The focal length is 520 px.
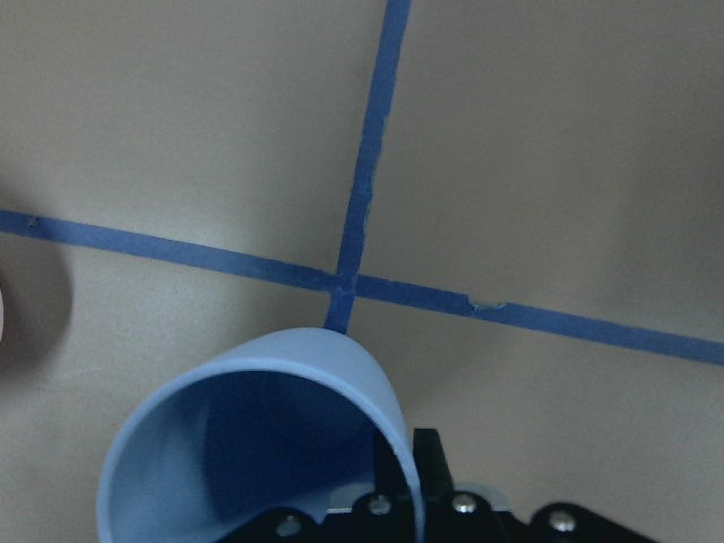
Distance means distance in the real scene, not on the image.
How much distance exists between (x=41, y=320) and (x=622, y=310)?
0.245 m

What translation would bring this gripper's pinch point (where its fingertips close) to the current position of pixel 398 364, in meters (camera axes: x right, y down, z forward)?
(0.001, -0.019, 0.059)

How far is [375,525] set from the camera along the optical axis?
0.349 feet

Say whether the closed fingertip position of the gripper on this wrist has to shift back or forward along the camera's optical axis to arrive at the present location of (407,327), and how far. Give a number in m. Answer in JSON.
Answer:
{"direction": "forward", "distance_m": 0.059}

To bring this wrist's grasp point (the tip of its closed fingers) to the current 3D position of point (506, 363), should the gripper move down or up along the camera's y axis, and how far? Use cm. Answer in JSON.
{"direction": "up", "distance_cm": 2.0}

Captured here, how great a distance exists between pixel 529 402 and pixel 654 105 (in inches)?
5.13

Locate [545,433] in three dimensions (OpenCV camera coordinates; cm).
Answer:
(7.5, 6.9, 22.1)

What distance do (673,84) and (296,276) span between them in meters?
0.170

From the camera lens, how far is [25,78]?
0.216 metres

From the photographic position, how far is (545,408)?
220mm

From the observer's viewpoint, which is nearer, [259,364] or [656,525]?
[259,364]

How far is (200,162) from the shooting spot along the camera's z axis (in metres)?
0.217

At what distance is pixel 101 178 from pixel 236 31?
0.083m

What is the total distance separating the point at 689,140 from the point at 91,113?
0.244 meters

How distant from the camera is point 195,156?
216 millimetres

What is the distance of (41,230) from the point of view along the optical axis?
0.724ft

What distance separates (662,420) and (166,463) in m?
0.194

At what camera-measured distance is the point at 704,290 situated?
21.4 cm

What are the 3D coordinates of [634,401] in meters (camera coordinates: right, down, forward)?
(0.112, 0.055, 0.218)

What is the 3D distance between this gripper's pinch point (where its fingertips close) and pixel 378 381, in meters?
0.028

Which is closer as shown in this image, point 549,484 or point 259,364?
point 259,364

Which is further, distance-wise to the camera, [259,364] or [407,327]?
[407,327]

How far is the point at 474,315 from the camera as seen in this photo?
218 millimetres

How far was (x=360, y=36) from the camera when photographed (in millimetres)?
210

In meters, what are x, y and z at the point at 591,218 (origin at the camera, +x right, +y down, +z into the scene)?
(0.091, -0.021, 0.213)
